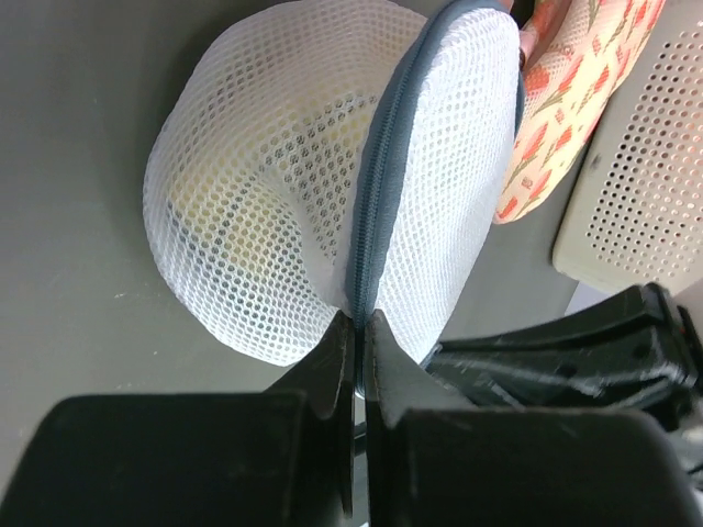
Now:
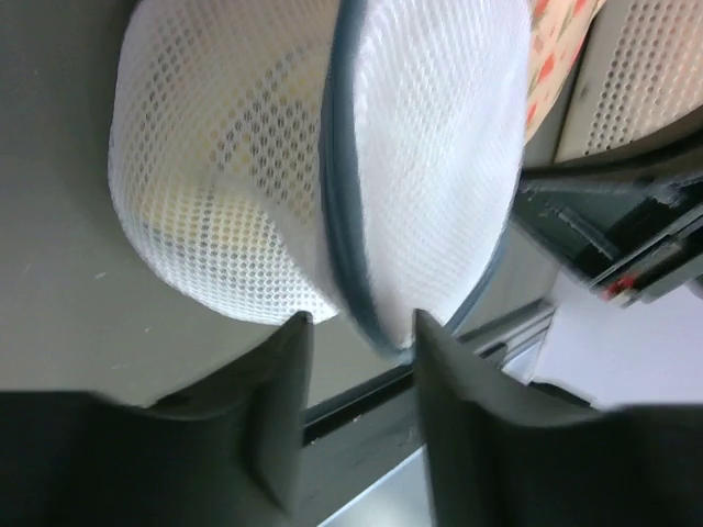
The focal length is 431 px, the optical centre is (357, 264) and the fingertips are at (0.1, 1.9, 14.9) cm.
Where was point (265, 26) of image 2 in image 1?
[334, 72]
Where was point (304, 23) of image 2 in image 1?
[370, 74]
